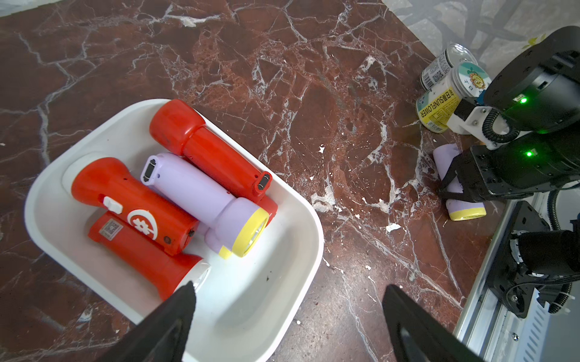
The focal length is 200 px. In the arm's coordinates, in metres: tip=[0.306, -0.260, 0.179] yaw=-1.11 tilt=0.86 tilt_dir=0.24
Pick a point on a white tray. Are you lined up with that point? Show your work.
White tray: pixel (250, 298)
Spot straight below the gripper: (255, 275)
Error right in the picture ≈ -0.004 m
Error up in the picture ≈ -0.023 m
Picture right, in the arm's axes = (cos(yaw), sin(yaw)) = (cos(-1.11), sin(-1.11)) = (0.445, -0.896)
Picture up, in the arm's axes = (-sin(yaw), cos(yaw)) = (0.896, 0.445)
Move = error right × picture right + error up × picture up = -0.004 × (0.445, -0.896) + (-0.023) × (0.896, 0.445) = (-0.022, -0.007) m
New position = tip + move = (0.306, -0.260) + (-0.022, -0.007) = (0.284, -0.267) m
Distance to move = √((-0.022)² + (-0.007)²) = 0.023 m
Lined up (within 0.02 m)? 0.023 ≥ 0.02, so no
